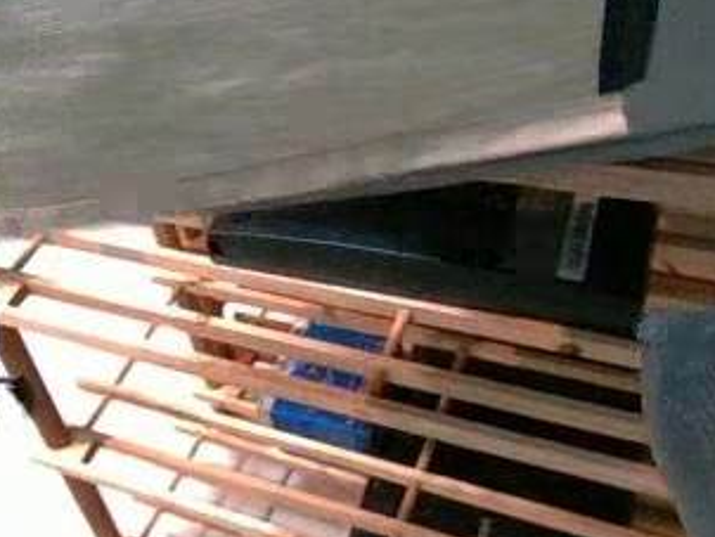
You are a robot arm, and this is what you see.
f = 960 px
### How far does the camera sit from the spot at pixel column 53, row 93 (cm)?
29.5 centimeters

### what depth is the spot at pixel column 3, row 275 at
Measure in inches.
26.0 inches

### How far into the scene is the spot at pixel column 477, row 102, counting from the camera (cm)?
31.3 centimeters

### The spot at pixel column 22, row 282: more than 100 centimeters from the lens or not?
no

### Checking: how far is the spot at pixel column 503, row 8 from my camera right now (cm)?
29.1 centimeters

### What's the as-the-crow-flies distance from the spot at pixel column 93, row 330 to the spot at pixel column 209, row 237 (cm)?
11.9 centimeters

